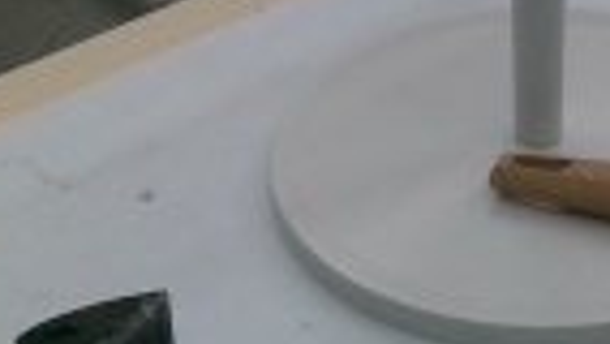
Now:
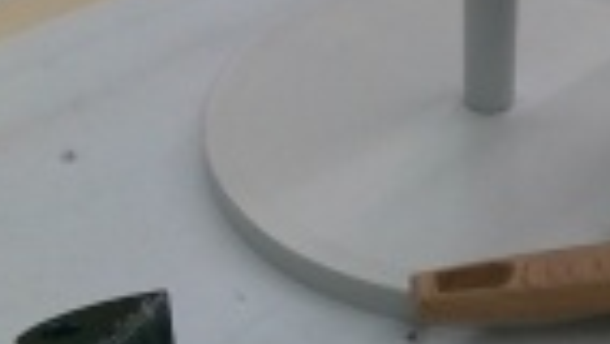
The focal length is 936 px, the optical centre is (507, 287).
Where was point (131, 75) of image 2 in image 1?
[202, 118]
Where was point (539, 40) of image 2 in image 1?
[586, 76]
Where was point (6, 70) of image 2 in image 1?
[89, 116]
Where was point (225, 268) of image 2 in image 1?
[293, 299]
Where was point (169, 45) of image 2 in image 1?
[237, 88]
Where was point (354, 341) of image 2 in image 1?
out of view
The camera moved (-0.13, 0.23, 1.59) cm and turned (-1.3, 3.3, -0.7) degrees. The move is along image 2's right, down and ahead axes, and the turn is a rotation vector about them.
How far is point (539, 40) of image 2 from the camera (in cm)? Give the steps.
Match in image 1: (586, 76)
Lens distortion: small
With the camera's turn undone = (586, 76) rotated by (1.3, -3.3, 0.7) degrees = (535, 55)
Disparity in y = 55 - 40 = 15 px
Pixels from centre = 55 - 287 = -232 px
Depth = (focal length * move down - pixels from centre * move ahead) / disparity = (936 * 0.23 - (-232) * 1.59) / 15 = (215.28 - (-368.88)) / 15 = 584.16 / 15 = 38.9 cm
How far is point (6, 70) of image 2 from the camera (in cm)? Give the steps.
Match in image 1: (89, 116)
Lens distortion: small
With the camera's turn undone = (89, 116) rotated by (1.3, -3.3, 0.7) degrees = (23, 83)
Disparity in x = 23 - 6 = 17 px
Pixels from centre = 23 - 507 = -484 px
Depth = (focal length * move right - pixels from centre * move ahead) / disparity = (936 * (-0.13) - (-484) * 1.59) / 17 = (-121.68 - (-769.56)) / 17 = 647.88 / 17 = 38.1 cm
